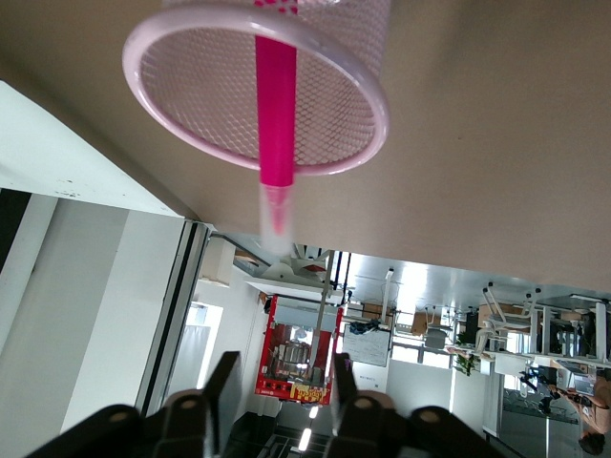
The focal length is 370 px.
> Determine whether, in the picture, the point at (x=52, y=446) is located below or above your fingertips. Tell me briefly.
The point at (x=52, y=446) appears below the fingertips in the picture.
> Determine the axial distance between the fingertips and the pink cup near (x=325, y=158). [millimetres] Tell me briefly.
9 mm more.
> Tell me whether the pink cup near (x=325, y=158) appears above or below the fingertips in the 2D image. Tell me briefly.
The pink cup near (x=325, y=158) appears above the fingertips in the 2D image.
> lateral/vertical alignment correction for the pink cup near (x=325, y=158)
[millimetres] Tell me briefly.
18 mm right and 95 mm up, roughly.
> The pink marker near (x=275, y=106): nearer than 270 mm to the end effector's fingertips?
Yes.
